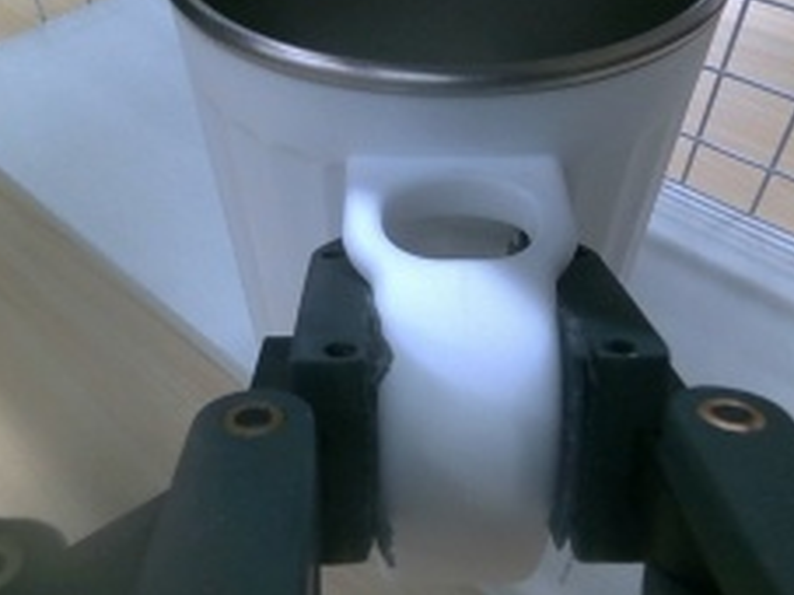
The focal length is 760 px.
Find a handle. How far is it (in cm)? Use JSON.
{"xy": [459, 225], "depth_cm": 11.0}
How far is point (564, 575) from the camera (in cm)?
16.5
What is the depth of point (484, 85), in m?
0.090
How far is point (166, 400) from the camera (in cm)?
22.3
